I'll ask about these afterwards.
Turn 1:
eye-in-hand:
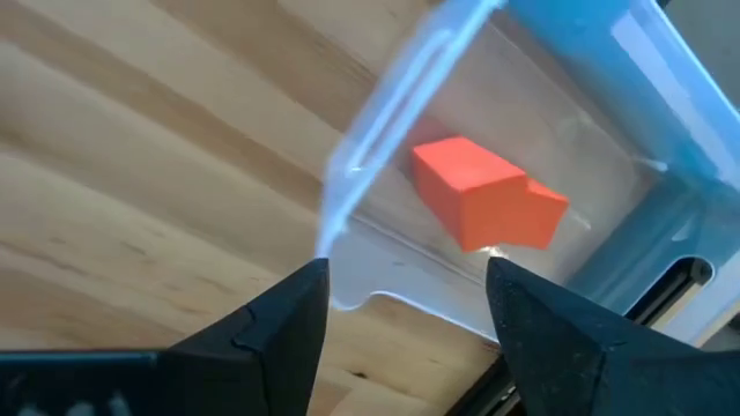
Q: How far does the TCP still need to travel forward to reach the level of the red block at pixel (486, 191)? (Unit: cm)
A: approximately 4.5 cm
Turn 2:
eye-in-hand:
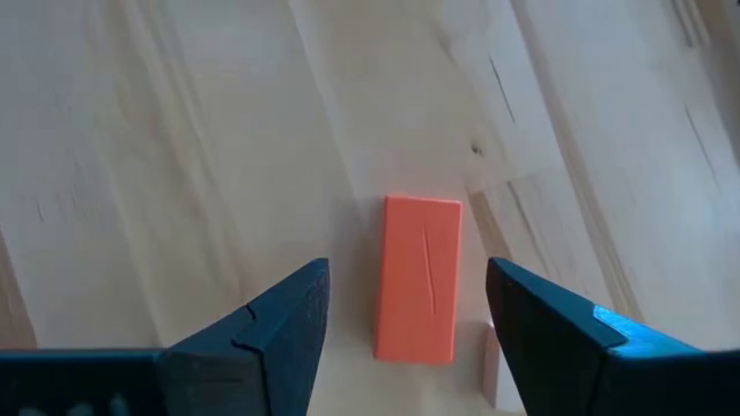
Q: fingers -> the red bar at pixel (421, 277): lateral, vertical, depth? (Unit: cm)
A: right by 0.5 cm, down by 1.5 cm, forward by 2.2 cm
